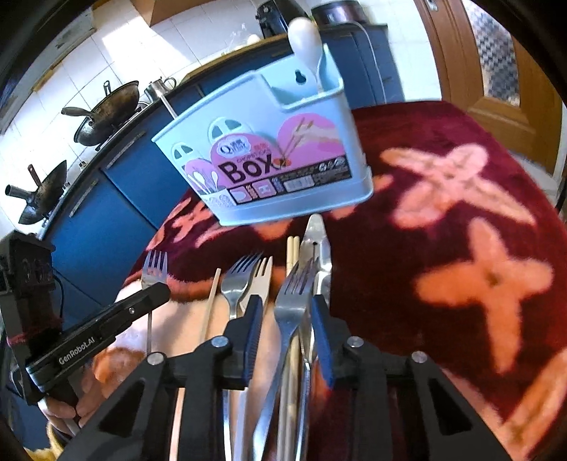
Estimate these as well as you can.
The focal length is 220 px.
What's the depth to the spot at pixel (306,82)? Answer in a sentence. In camera coordinates, the spot at pixel (306,82) has a depth of 15.9 centimetres.
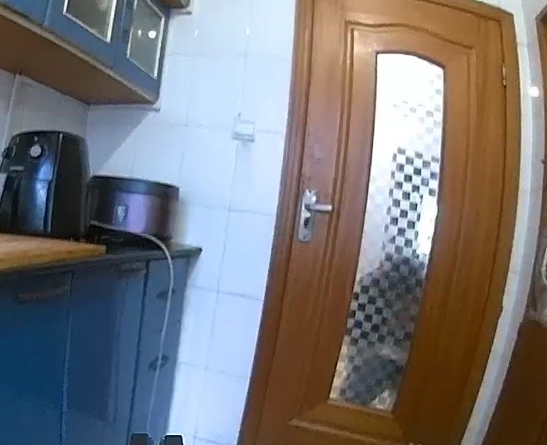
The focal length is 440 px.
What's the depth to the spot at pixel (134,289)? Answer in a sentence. In camera coordinates, the spot at pixel (134,289) has a depth of 109.8 centimetres.
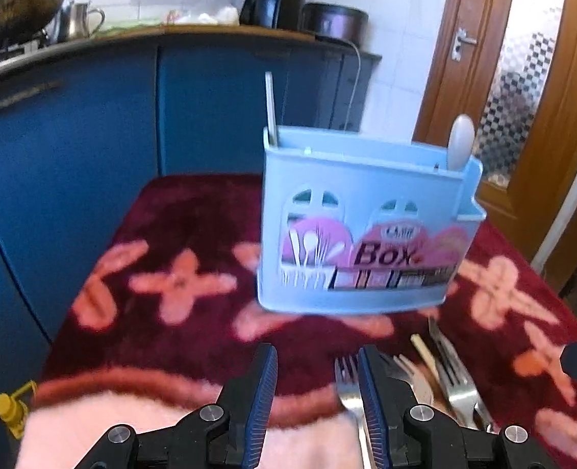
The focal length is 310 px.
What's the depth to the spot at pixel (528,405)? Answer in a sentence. In camera coordinates, the spot at pixel (528,405) has a depth of 17.5 centimetres.
